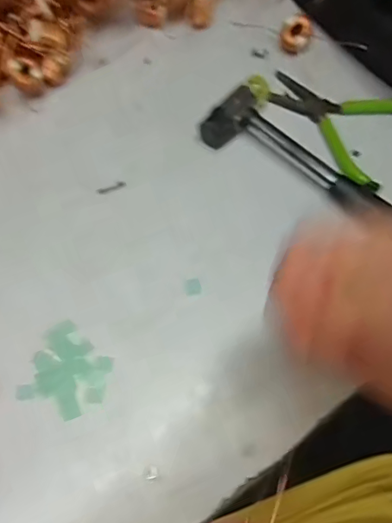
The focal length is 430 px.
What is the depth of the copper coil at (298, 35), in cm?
34.6
